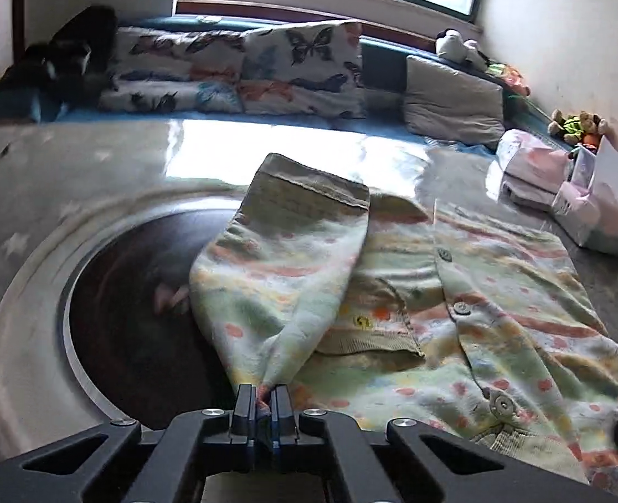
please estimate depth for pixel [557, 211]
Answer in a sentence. Its depth is about 503 mm.
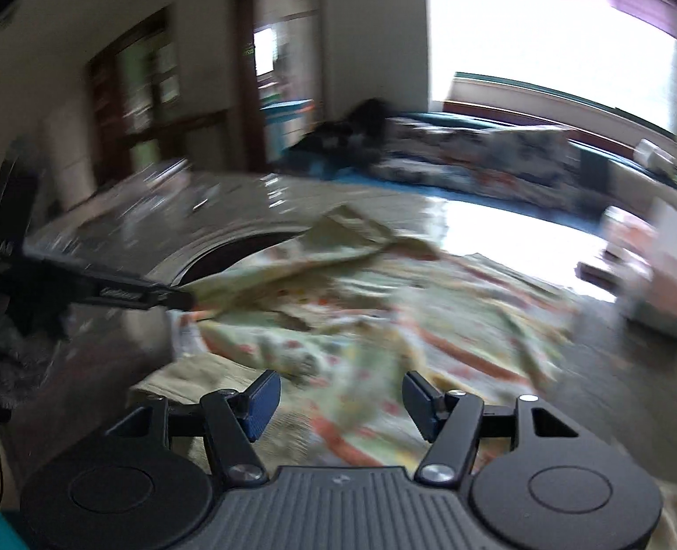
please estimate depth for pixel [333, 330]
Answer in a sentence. Its depth is about 283 mm.
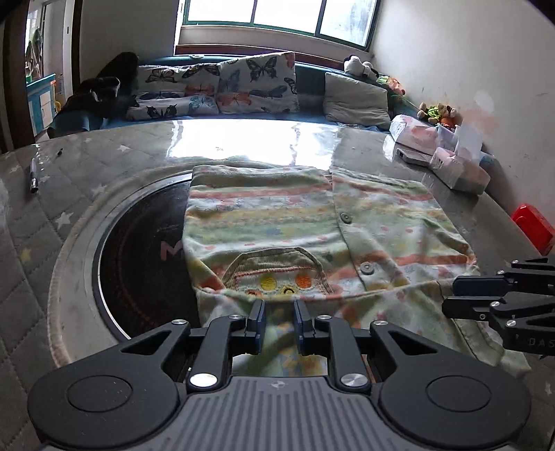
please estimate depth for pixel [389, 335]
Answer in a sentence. Its depth is about 88 mm.
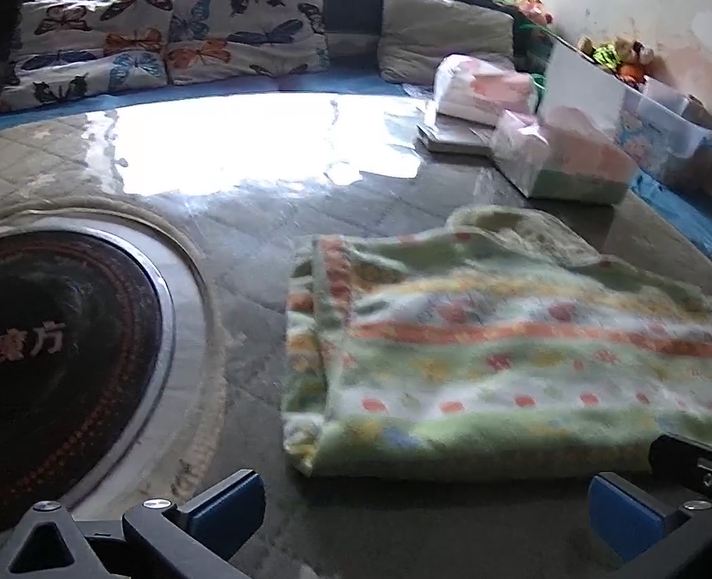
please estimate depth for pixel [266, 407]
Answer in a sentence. Its depth is about 228 mm.
